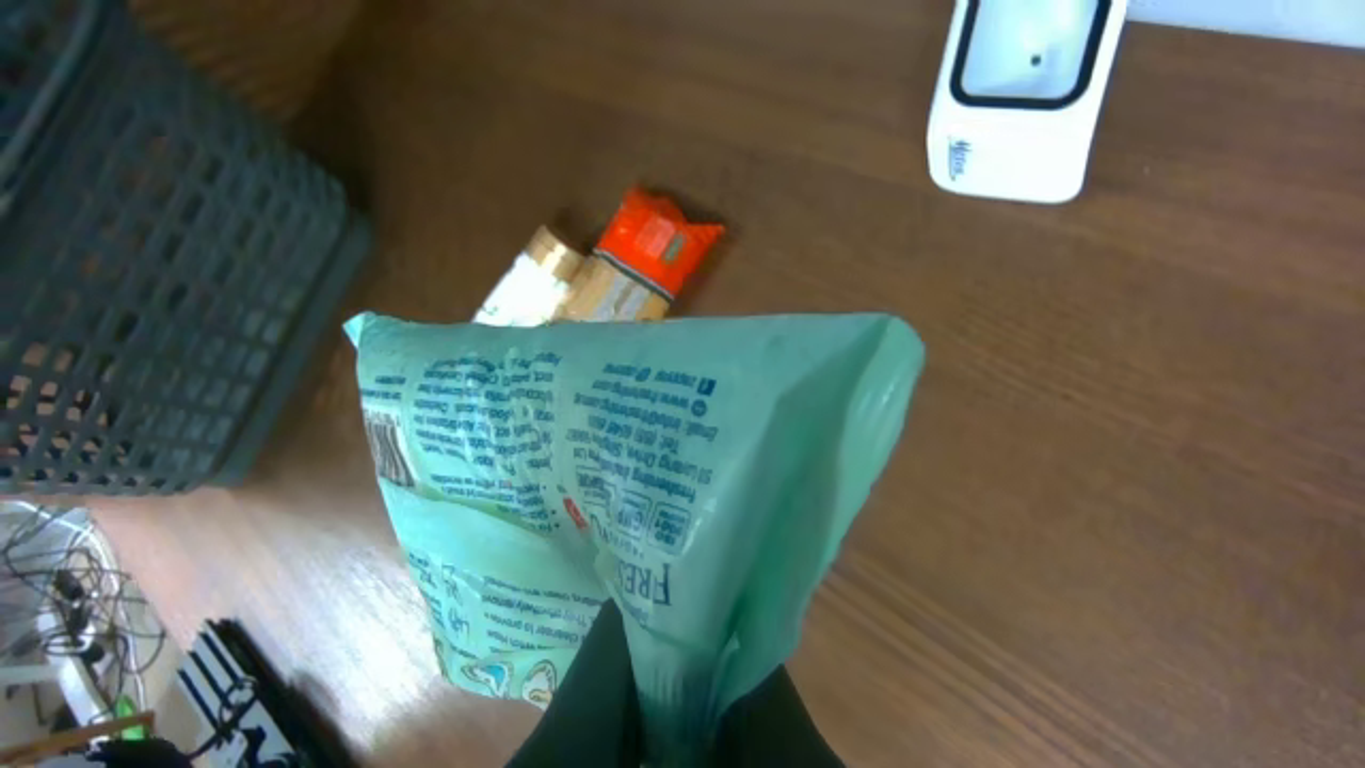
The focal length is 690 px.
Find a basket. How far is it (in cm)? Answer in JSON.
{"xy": [186, 237], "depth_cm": 56.5}
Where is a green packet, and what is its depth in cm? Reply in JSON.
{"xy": [636, 466], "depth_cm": 7.9}
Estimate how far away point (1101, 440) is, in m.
0.382
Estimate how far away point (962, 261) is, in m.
0.444
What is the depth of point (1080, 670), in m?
0.357
